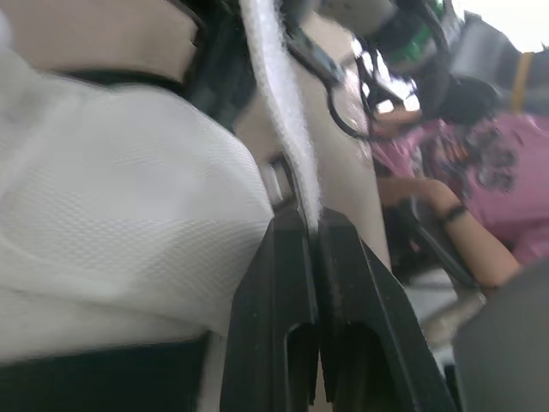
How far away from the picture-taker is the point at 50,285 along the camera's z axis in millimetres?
66

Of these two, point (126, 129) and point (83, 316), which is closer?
point (83, 316)

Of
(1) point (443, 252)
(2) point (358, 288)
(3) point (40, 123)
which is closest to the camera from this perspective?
(2) point (358, 288)

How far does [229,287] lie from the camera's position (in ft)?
0.255

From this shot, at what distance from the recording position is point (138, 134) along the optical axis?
0.097m

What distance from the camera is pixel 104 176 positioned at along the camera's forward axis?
3.16 inches

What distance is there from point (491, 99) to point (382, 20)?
0.111 metres

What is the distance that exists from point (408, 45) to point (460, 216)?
50.7 centimetres

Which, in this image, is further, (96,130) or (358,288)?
(96,130)

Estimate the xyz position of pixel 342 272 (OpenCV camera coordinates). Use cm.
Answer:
(1.3, 1.3, 6.4)

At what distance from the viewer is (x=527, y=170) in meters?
0.740

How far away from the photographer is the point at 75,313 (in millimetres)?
71

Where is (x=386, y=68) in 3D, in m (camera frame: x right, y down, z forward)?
(0.095, -0.117, 0.289)

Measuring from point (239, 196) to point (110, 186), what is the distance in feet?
0.112

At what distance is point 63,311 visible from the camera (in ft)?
0.232

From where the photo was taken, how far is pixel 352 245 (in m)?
0.069

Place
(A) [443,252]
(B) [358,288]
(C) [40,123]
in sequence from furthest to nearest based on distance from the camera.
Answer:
(A) [443,252] > (C) [40,123] > (B) [358,288]

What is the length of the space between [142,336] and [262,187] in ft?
0.195

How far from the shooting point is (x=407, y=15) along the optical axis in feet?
0.777

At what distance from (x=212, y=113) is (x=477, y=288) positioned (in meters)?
0.679

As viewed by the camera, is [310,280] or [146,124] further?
[146,124]

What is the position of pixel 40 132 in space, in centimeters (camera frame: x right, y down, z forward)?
(-5.8, -1.8, 8.2)
